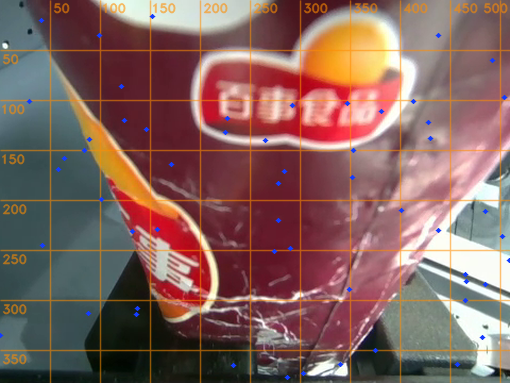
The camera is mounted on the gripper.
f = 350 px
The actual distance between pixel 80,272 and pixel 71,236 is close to 1 inch.
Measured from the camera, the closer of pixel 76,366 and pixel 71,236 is pixel 76,366.
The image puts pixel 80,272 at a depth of 8 inches.
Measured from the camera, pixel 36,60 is 11 inches away.
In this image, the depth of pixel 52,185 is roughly 9 inches.
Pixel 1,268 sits 7 inches from the camera.
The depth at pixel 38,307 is 7 inches.
